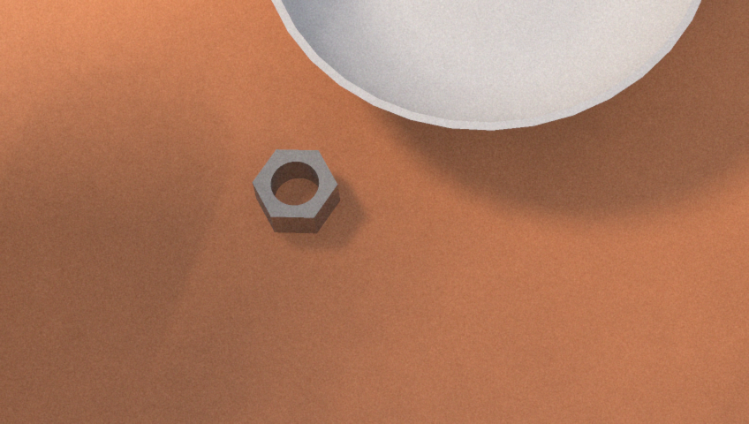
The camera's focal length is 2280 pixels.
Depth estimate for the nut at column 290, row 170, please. Approx. 795 millimeters.
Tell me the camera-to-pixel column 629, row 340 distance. Approx. 770 millimeters.
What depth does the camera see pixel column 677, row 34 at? Approx. 773 millimeters.
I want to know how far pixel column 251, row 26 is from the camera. Approx. 828 millimeters.
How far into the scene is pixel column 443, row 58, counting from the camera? Approx. 813 millimeters.
